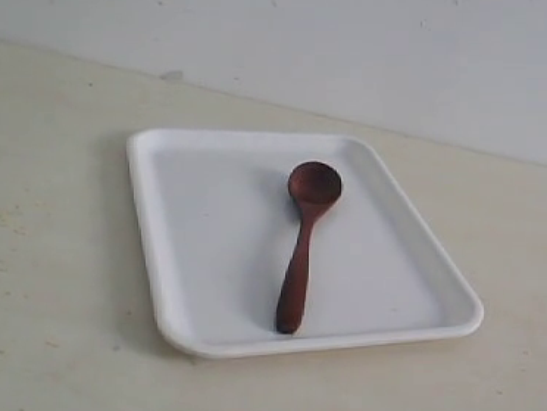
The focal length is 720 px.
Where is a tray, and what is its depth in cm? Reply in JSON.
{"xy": [216, 214], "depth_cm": 49.5}
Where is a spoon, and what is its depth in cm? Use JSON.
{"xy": [315, 184], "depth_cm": 51.9}
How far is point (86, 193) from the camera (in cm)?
48.6
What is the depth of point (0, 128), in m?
0.53
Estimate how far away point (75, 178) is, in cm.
49.9
